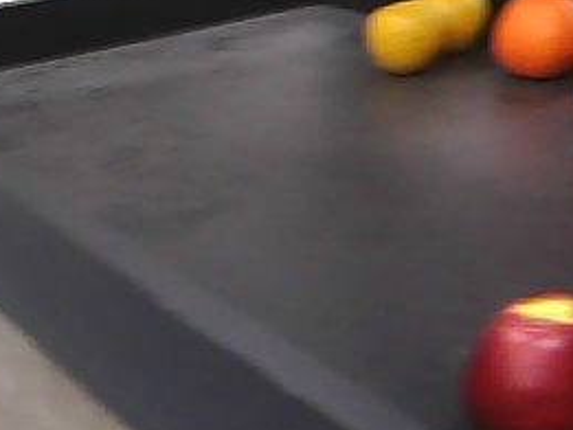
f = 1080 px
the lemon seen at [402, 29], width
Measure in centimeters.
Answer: 8.3 centimeters
